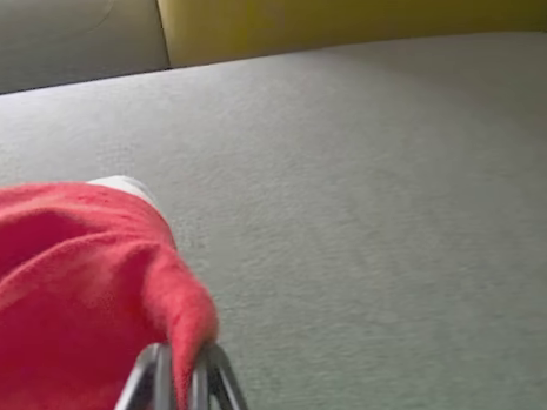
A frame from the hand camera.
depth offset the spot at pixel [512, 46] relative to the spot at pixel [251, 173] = 10.9 centimetres
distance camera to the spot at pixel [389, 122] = 31.8 centimetres
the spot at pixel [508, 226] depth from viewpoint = 25.8 centimetres
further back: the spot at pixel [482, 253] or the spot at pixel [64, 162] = the spot at pixel [64, 162]
